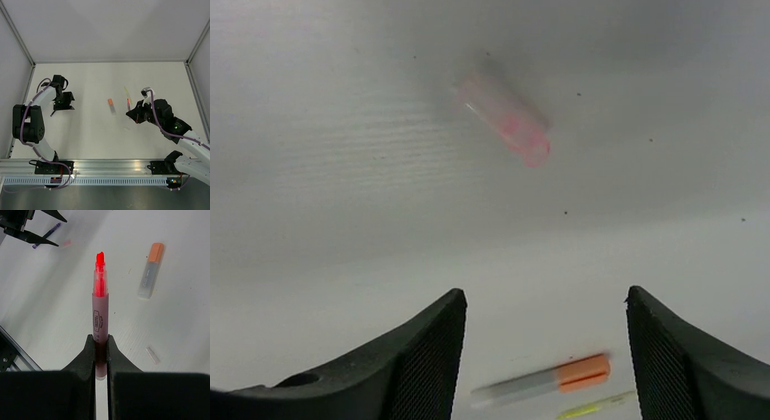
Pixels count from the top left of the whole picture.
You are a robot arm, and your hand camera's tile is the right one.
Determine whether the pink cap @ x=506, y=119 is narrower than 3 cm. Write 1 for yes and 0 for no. 1
